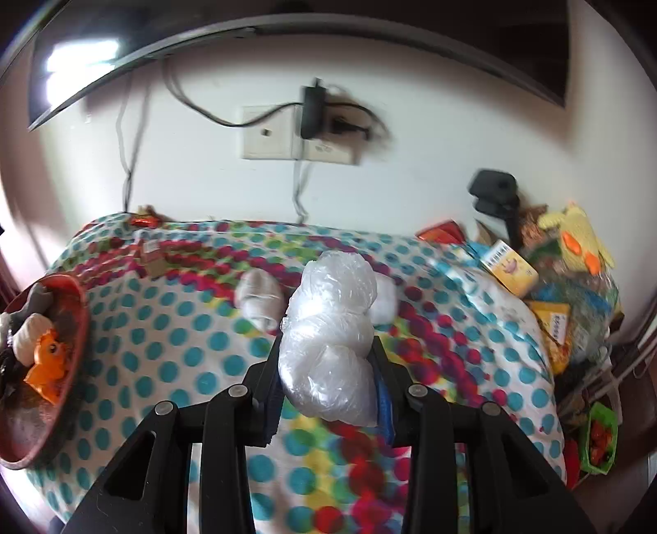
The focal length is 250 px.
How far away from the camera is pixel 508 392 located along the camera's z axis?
210 mm

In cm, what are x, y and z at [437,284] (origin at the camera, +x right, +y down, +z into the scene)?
(15.9, 0.8, 34.2)

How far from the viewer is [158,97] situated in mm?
268

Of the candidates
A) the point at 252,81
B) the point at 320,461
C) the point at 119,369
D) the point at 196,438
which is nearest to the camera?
the point at 196,438

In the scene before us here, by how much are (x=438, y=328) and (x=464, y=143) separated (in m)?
0.29

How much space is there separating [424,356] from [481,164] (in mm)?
323

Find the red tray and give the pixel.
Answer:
[62,288]

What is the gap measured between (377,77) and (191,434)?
1.325 ft

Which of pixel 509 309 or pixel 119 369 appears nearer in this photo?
pixel 119 369

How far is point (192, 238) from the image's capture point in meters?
0.38

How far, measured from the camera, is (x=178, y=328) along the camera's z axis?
250 millimetres

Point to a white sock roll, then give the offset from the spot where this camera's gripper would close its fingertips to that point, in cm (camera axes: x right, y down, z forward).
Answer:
(261, 302), offset (-6.9, -1.3, 12.5)

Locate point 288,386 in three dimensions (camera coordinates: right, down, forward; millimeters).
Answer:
(-15, 41, 90)

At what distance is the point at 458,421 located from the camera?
0.06 meters

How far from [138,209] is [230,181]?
0.23m

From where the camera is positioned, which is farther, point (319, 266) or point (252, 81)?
point (252, 81)

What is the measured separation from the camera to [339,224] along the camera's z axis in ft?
1.41

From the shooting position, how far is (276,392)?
0.269 ft

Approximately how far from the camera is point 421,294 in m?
0.32

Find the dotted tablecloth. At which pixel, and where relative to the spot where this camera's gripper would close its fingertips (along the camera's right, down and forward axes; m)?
(173, 353), offset (-0.166, 0.043, 0.097)
